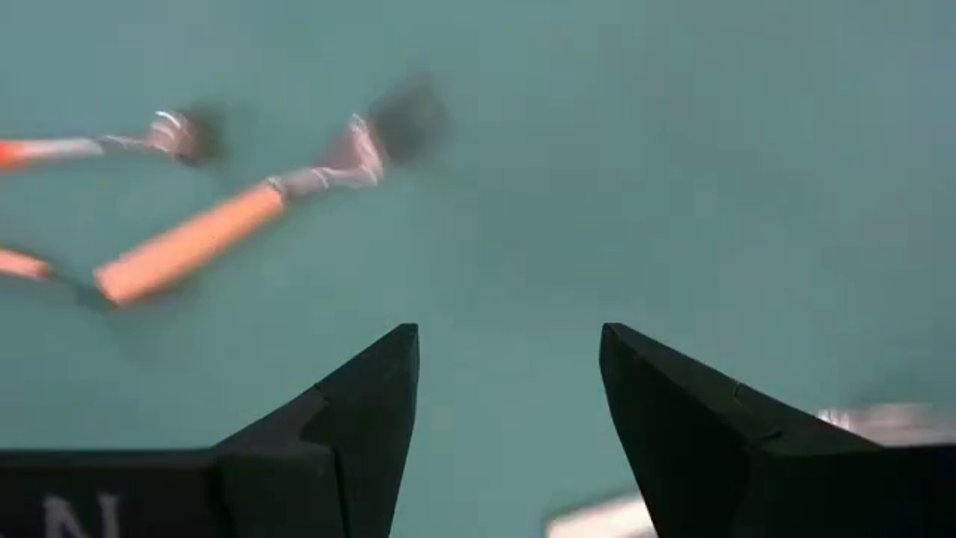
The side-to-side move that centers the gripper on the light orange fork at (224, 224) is 139mm left.
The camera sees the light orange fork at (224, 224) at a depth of 248mm.
